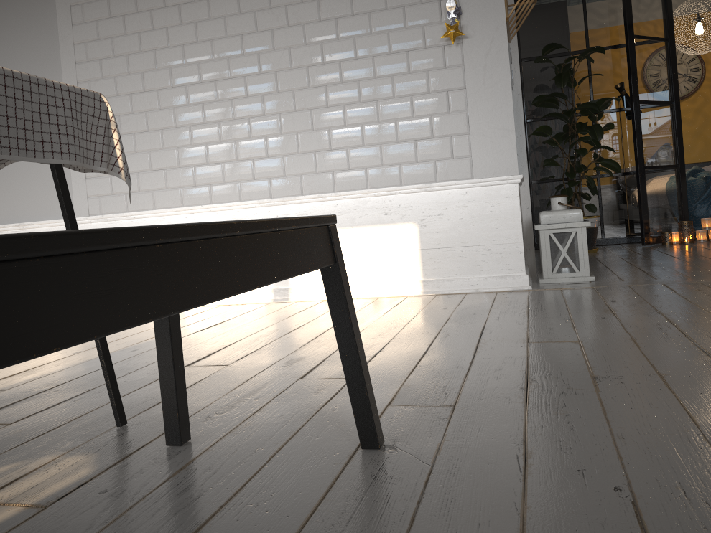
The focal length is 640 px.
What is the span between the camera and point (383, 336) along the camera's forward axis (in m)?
2.37

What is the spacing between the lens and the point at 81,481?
47.8 inches

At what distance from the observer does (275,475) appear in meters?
1.16

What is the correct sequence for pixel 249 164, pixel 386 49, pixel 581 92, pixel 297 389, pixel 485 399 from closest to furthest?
pixel 485 399 < pixel 297 389 < pixel 386 49 < pixel 249 164 < pixel 581 92

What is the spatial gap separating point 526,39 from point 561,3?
44cm

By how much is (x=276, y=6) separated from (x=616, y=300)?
7.82 feet

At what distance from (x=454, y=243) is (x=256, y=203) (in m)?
1.16

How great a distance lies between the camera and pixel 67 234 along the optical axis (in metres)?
0.50

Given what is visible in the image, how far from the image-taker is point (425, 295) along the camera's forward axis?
134 inches

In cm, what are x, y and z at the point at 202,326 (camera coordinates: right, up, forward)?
(-72, -28, 300)

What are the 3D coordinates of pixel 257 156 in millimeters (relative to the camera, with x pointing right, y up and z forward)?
(-565, 633, 3625)

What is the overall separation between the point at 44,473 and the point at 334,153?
2506 mm

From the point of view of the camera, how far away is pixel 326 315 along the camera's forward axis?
9.89 ft

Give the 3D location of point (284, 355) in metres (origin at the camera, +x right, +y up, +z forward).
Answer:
(-0.24, -0.30, 2.19)

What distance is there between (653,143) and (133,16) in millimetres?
4218

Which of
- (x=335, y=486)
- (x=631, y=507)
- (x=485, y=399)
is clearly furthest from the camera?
(x=485, y=399)

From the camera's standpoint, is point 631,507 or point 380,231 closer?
point 631,507

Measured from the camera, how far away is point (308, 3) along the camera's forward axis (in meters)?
3.46

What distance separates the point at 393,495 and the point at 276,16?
309cm

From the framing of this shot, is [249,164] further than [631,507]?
Yes

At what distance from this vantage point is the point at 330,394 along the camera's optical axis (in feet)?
5.43

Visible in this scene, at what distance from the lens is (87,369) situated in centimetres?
222
